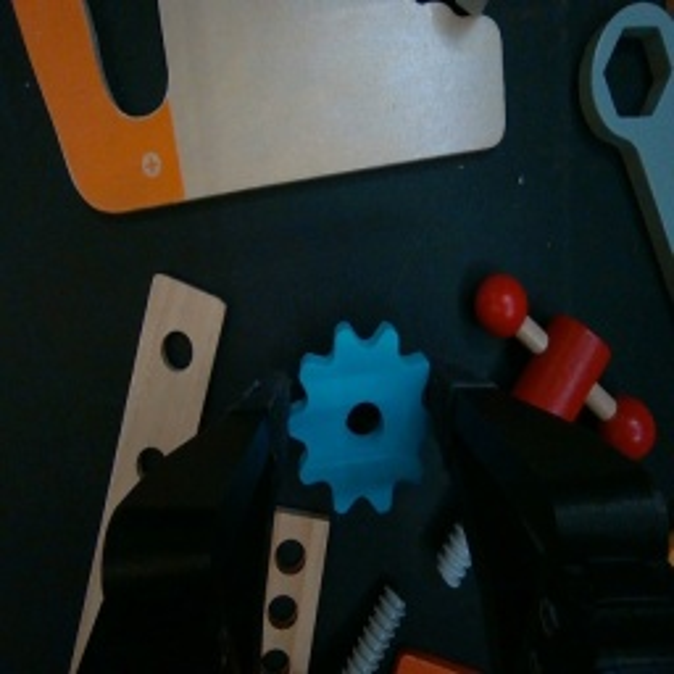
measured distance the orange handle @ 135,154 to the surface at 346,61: 8.3 centimetres.
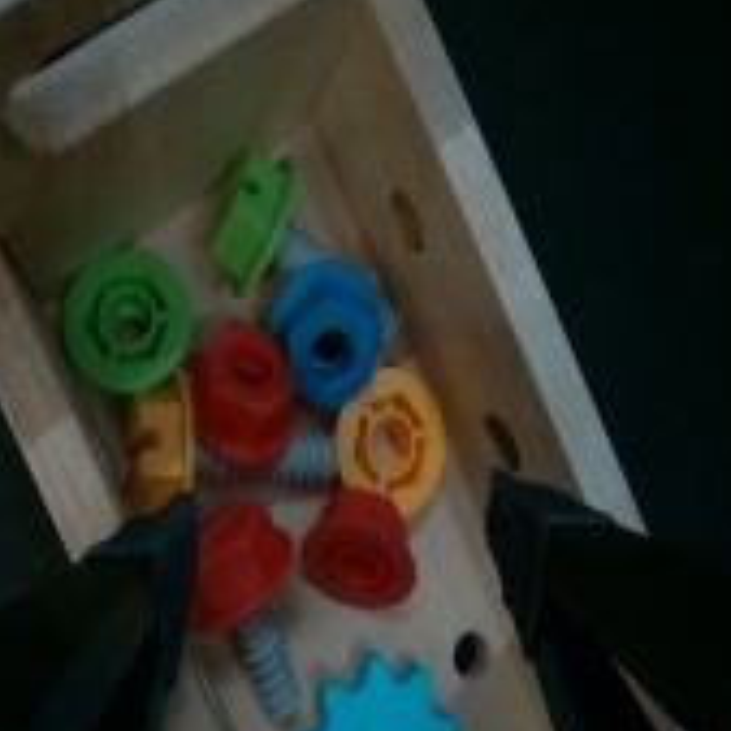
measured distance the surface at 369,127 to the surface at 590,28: 11.0 centimetres.
